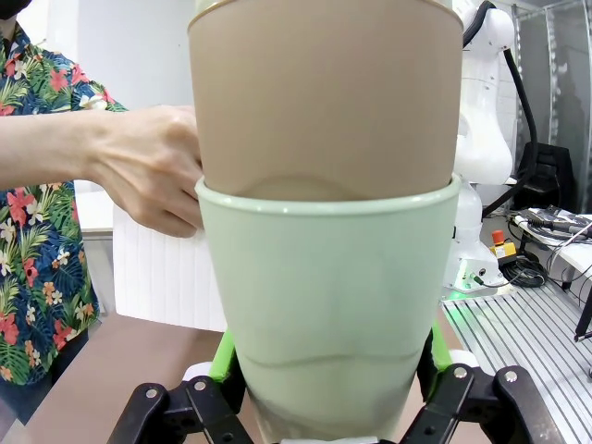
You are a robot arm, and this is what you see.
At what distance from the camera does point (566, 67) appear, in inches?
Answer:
88 in
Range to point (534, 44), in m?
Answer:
2.68 m
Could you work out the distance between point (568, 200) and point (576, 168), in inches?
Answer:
14 in
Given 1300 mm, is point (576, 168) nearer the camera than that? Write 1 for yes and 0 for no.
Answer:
0
